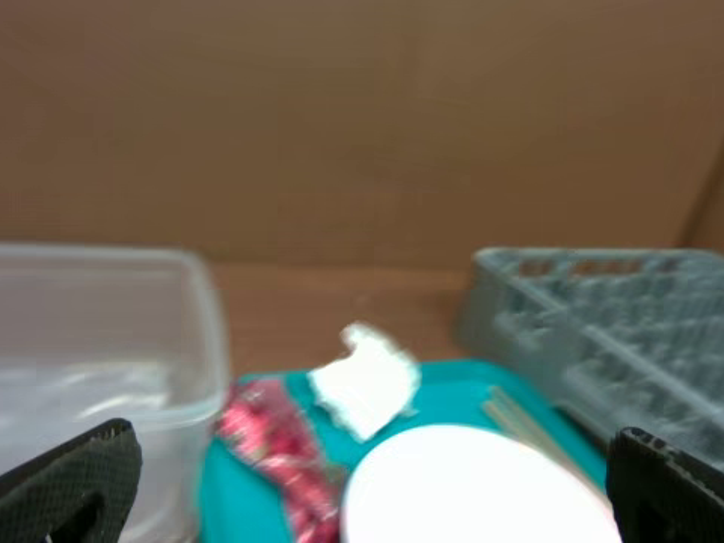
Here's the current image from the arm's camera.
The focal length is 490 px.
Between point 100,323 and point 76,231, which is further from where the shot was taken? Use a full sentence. Comparing how far point 76,231 and point 100,323 are from the camera, the farther is point 76,231.
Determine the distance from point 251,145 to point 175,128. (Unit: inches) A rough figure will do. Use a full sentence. The distance from point 251,145 to point 175,128 is 3 inches.
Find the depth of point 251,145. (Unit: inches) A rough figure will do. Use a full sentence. Point 251,145 sits 23 inches from the camera.
